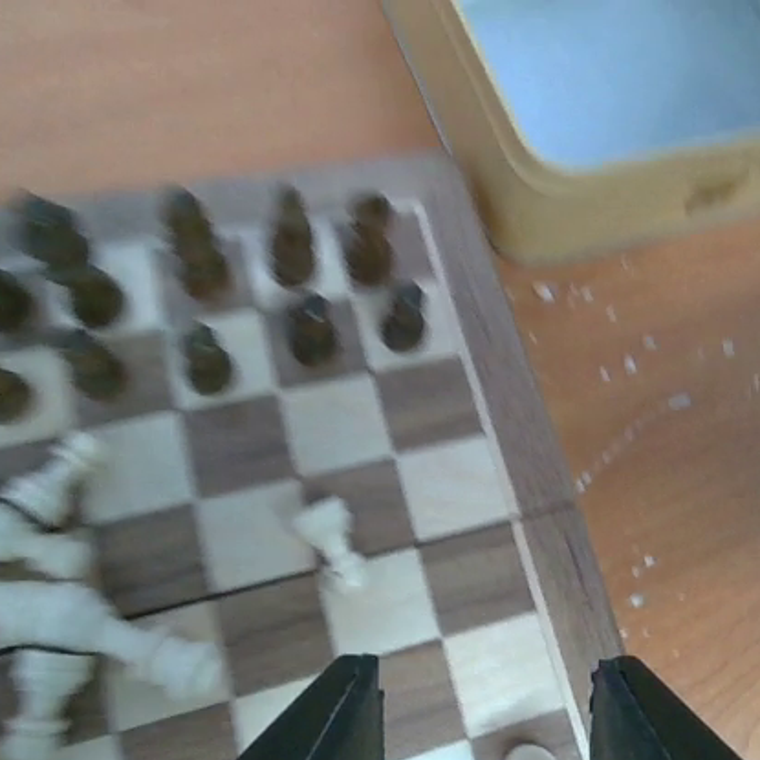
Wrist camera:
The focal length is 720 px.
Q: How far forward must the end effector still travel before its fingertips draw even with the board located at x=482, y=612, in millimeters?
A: 104 millimeters in the pointing direction.
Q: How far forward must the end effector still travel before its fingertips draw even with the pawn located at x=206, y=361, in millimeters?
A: 126 millimeters in the pointing direction.
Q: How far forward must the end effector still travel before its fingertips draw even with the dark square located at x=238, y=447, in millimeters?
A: 127 millimeters in the pointing direction.
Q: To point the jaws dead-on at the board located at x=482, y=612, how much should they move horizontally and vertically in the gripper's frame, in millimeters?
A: The alignment correction needed for the board located at x=482, y=612 in the gripper's frame is 2 millimeters to the left and 67 millimeters down.
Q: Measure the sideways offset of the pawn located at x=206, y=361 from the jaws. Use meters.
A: 0.082 meters to the left or so.
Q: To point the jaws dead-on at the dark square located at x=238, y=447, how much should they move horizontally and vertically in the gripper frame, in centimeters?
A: The in-plane displacement from the gripper axis to the dark square located at x=238, y=447 amounts to 7.7 centimeters to the left and 2.3 centimeters down.
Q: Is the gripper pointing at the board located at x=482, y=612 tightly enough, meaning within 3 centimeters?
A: No
